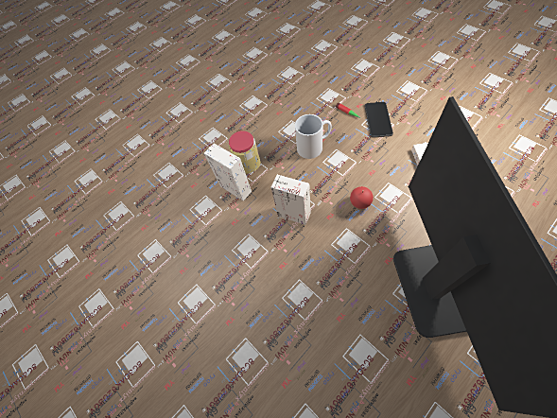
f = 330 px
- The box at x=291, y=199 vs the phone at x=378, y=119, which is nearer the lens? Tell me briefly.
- The box sits closer.
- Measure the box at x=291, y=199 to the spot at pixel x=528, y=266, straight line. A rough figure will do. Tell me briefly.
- Roughly 50 centimeters.
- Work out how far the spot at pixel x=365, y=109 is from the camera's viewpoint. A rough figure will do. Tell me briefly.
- Looks like 113 centimeters.
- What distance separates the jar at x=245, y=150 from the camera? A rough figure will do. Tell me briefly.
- About 96 centimeters from the camera.
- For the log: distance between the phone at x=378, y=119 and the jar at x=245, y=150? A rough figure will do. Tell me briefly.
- Best guess: 47 centimeters.
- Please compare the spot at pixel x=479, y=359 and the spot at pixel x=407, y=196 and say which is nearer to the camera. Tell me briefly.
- I'd say the spot at pixel x=479, y=359.
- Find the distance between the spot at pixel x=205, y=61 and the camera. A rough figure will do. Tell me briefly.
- 135 centimeters from the camera.
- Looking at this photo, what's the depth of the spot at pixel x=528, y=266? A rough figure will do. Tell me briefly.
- Looks like 49 centimeters.
